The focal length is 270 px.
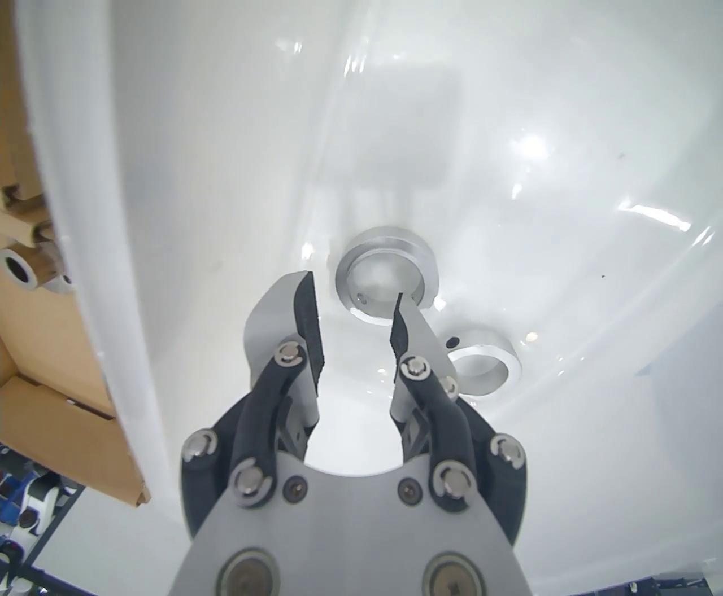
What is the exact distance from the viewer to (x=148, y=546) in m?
0.510

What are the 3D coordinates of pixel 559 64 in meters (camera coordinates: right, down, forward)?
(0.072, -0.083, 0.085)

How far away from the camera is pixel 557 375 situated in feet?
0.533

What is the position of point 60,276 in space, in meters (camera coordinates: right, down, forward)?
(-0.194, -0.017, 0.166)

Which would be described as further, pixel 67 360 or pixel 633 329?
pixel 67 360

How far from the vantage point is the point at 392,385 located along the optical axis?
0.189m

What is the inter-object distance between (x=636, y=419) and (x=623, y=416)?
1.4 cm

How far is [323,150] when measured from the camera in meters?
0.113

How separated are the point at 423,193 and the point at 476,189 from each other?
0.022 meters

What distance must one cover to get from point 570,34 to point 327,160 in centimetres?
9.6

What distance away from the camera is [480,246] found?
126mm

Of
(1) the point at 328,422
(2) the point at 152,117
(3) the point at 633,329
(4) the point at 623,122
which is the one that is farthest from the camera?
(1) the point at 328,422

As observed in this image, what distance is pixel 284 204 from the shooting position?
0.128m

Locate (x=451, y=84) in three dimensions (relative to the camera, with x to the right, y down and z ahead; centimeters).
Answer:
(3.6, -7.9, 9.4)

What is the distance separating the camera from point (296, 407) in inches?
3.17

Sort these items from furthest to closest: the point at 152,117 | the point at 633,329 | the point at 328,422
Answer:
the point at 328,422, the point at 633,329, the point at 152,117

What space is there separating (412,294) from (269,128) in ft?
0.325

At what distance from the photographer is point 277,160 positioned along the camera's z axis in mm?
117

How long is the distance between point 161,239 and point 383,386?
166 mm

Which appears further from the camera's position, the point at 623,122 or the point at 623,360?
the point at 623,360

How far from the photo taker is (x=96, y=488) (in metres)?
0.245

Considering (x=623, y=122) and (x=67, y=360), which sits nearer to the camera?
(x=623, y=122)

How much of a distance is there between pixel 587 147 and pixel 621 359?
127 mm
